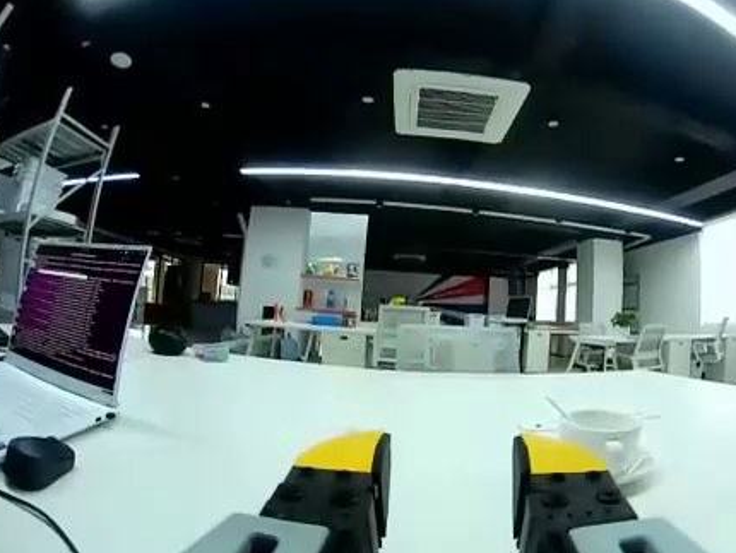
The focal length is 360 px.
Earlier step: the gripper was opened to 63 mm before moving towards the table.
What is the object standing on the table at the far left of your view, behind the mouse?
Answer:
An open laptop
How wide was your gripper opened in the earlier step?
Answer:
63 mm
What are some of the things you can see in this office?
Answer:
I can see a laptop, a computer mouse, a cup on a saucer, white desks, chairs, shelves and a ceiling air vent.
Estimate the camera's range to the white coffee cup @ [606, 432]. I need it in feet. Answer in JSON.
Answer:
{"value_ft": 0.9}
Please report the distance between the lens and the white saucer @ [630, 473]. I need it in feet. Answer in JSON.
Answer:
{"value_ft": 0.9}
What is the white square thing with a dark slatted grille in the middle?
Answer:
It is an air conditioning vent set in the ceiling.
